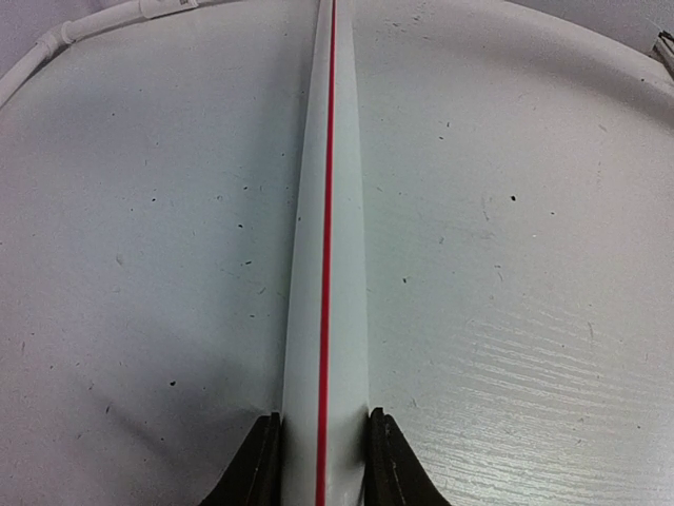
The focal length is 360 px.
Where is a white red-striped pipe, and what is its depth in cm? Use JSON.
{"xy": [326, 348], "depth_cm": 10.2}
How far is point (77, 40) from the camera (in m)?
0.316
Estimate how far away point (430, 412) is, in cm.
10.1
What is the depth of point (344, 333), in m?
0.109
